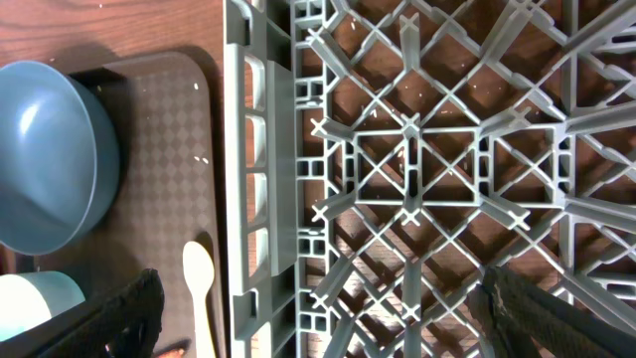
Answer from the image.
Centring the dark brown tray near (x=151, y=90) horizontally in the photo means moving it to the right.
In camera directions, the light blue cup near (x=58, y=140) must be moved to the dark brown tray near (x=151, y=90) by 5.3 inches right, 1.9 inches up and 1.7 inches back.
